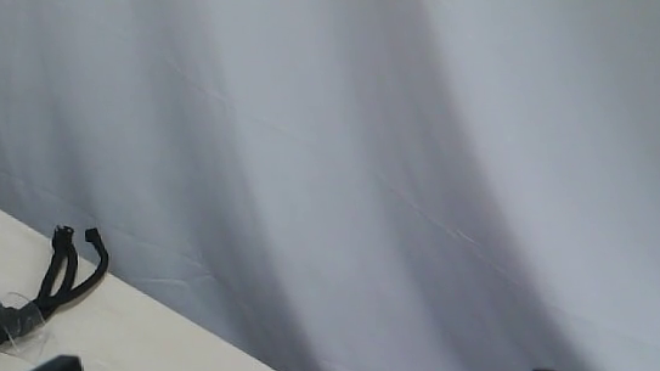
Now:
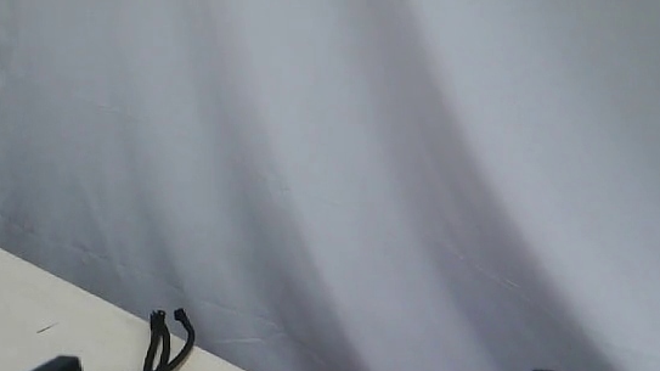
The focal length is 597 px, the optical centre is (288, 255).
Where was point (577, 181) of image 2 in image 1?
[551, 130]
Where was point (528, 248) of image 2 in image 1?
[488, 200]
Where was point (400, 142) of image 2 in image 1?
[364, 67]
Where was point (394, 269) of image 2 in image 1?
[340, 213]
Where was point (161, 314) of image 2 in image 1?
[68, 231]
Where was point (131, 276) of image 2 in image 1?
[35, 197]
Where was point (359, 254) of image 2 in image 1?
[303, 193]
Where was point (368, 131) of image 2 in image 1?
[330, 50]
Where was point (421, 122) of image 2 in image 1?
[391, 44]
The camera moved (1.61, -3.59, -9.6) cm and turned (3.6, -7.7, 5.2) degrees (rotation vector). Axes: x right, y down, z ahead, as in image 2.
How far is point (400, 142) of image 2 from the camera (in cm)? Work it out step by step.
In image 1: (364, 67)
Lens distortion: small
Corrected for the turn = (364, 67) rotated by (-3.6, 7.7, -5.2) degrees = (429, 94)
Parallax in y = 94 - 142 = -48 px
Pixels from centre = 94 - 255 = -161 px
Depth = (focal length × move down - pixels from centre × move ahead) / parallax = (597 × (-3.59) - (-161) × (-9.6)) / (-48) = (-2143.23 - 1545.6) / (-48) = -3688.83 / (-48) = 76.9 cm
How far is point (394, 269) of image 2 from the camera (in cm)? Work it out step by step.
In image 1: (340, 213)
Lens distortion: small
Corrected for the turn = (340, 213) rotated by (-3.6, 7.7, -5.2) degrees = (420, 242)
Parallax in y = 242 - 269 = -27 px
Pixels from centre = 242 - 255 = -13 px
Depth = (focal length × move down - pixels from centre × move ahead) / parallax = (597 × (-3.59) - (-13) × (-9.6)) / (-27) = (-2143.23 - 124.8) / (-27) = -2268.03 / (-27) = 84.0 cm
